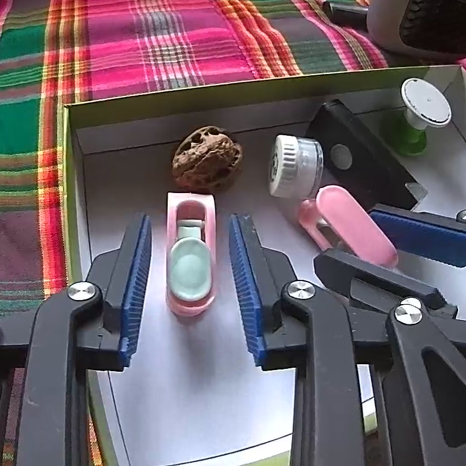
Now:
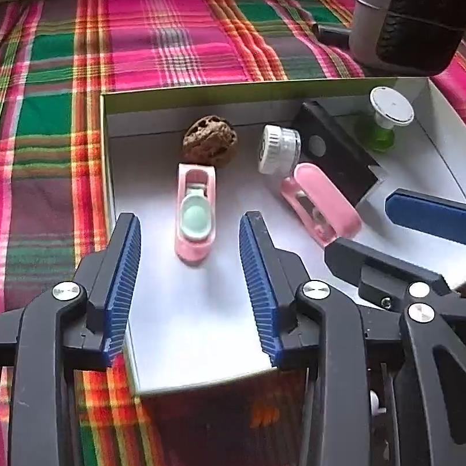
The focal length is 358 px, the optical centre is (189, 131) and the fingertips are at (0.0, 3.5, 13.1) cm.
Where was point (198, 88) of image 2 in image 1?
[192, 90]
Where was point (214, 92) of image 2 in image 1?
[213, 93]
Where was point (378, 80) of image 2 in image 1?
[407, 70]
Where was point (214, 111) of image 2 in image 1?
[213, 119]
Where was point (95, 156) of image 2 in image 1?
[65, 181]
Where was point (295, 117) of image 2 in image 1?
[312, 118]
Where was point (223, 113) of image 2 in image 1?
[224, 120]
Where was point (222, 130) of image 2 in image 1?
[223, 146]
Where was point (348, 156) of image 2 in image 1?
[380, 171]
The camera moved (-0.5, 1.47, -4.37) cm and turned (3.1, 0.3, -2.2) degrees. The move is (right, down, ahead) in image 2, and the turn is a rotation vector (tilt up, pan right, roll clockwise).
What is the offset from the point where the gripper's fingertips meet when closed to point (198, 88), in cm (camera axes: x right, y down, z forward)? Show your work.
In image 1: (192, 90)
Lens distortion: small
Corrected for the turn = (192, 90) rotated by (-3.1, -0.3, 2.2) degrees = (191, 110)
Disparity in y = 110 - 88 = 22 px
Pixels from centre = 110 - 131 = -21 px
Depth = (focal length × move down - pixels from centre × move ahead) / disparity = (358 × 1.47 - (-21) × (-4.37)) / 22 = (526.26 - 91.77) / 22 = 434.49 / 22 = 19.7 cm
Right of the camera = (x - centre x) × depth / focal length = (198 - 189) × 19.7 / 358 = 0.5 cm
Down from the camera = (y - centre y) × depth / focal length = (88 - 131) × 19.7 / 358 = -2.4 cm
From the fingertips = (right, down, depth) - fingertips = (0.5, -2.4, 19.7) - (0.0, 3.5, 13.1) = (0.5, -5.9, 6.6) cm
Between the fingers? no
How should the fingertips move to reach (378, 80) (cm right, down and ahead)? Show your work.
In image 1: (407, 70)
Lens distortion: too large to triangulate
Depth ≈ 22.1 cm
Right of the camera ≈ 13.1 cm
Down from the camera ≈ -3.5 cm
From the fingertips = (right, down, depth) - fingertips = (13.1, -3.5, 22.1) - (0.0, 3.5, 13.1) = (13.1, -7.0, 9.0) cm
Between the fingers? no
